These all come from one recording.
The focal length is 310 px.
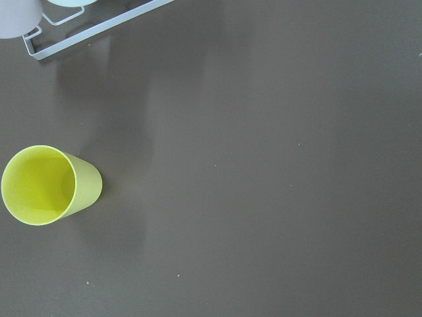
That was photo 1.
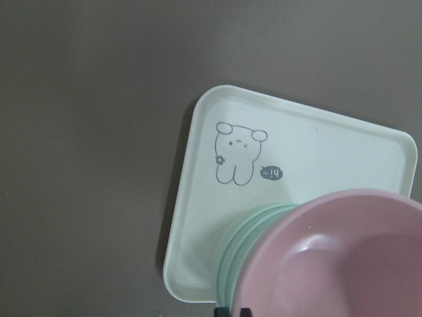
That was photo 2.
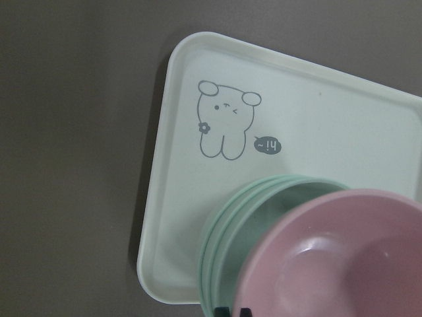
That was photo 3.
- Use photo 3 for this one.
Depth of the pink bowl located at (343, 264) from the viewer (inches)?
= 8.6
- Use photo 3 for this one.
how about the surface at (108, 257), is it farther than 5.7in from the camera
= yes
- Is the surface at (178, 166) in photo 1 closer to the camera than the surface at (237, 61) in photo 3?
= no
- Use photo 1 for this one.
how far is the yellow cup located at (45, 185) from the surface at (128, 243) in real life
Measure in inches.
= 4.4
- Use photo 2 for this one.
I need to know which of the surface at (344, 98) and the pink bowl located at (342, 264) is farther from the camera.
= surface at (344, 98)
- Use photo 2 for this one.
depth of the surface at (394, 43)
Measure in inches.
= 15.0
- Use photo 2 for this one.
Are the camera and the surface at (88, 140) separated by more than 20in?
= no
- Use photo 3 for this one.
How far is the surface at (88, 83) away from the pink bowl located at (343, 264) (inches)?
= 9.1
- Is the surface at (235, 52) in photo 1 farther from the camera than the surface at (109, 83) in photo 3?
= yes
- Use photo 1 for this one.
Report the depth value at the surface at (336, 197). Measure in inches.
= 13.7
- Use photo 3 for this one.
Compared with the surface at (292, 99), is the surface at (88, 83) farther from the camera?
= no
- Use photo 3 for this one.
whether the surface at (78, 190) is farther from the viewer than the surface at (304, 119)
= no
